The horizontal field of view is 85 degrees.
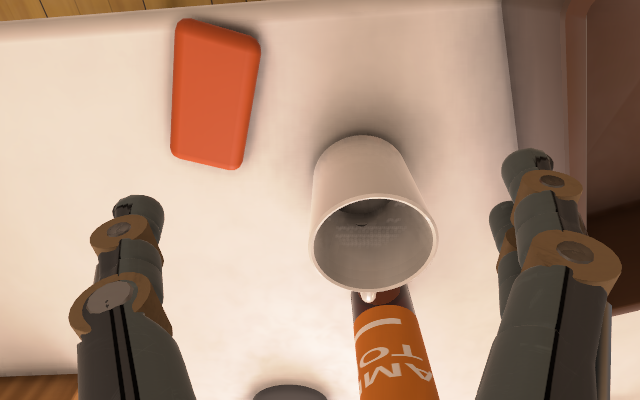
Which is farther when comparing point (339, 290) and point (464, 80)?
point (339, 290)

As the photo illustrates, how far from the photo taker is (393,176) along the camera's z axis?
0.700 feet

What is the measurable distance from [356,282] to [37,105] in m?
0.266

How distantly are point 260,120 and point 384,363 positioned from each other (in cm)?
20.9

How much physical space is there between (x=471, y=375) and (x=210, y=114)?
452 mm

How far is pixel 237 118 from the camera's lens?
0.800 ft

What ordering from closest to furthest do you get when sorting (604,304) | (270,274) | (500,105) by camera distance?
(604,304) < (500,105) < (270,274)

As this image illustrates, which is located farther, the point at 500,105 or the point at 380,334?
the point at 380,334

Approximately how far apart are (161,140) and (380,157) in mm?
170

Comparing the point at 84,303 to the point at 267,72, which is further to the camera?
the point at 267,72

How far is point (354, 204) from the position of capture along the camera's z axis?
0.978ft

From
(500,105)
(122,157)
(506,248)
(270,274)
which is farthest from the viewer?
(270,274)

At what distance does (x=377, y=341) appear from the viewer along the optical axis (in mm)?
286

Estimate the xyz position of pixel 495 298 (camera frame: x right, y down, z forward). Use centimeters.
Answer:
(18.8, 10.6, 37.3)

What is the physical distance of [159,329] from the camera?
0.238 feet

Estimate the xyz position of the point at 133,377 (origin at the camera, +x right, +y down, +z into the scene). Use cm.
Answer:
(-3.2, 3.1, 6.1)

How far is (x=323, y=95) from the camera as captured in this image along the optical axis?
25.3 cm

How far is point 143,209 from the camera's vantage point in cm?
11.0

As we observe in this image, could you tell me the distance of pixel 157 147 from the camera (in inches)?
10.84

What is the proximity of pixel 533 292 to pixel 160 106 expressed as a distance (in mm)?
264

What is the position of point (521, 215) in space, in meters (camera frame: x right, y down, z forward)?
(0.049, 0.004, 0.085)

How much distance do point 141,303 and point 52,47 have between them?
0.811 ft

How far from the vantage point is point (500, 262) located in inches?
3.96
